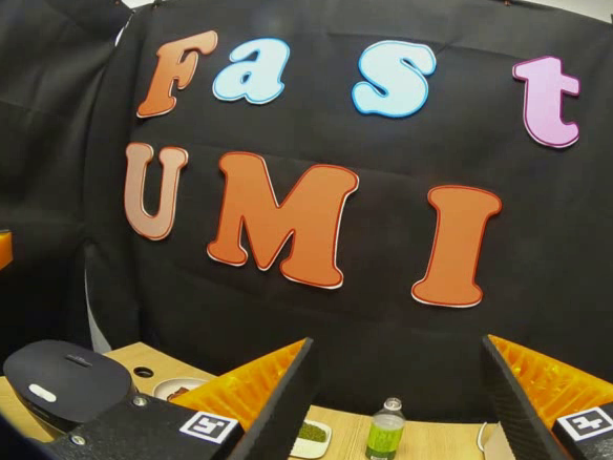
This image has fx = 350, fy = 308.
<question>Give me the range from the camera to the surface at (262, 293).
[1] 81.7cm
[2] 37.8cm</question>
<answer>1</answer>
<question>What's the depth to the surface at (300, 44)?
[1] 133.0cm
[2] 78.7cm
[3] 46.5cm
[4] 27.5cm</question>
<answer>2</answer>
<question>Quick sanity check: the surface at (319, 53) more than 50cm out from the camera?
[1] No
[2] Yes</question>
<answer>2</answer>
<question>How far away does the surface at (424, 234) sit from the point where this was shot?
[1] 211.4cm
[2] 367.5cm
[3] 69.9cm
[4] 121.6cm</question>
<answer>3</answer>
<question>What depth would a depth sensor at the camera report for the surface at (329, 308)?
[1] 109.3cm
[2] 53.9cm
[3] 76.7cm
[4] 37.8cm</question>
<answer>3</answer>
